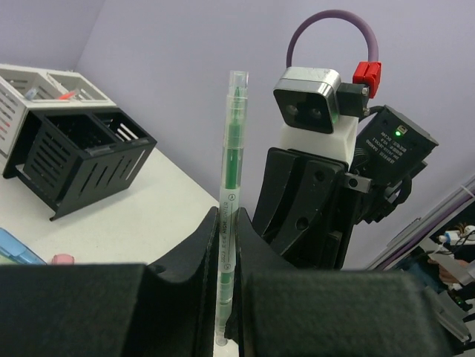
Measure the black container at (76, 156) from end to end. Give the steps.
True span ≈ 20.6 cm
Endpoints: (28, 112), (117, 192)
Span in the image = √((117 - 28)² + (192 - 112)²) = 120 px
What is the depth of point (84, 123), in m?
0.48
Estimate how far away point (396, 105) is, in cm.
67.0
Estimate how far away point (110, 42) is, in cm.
83.8
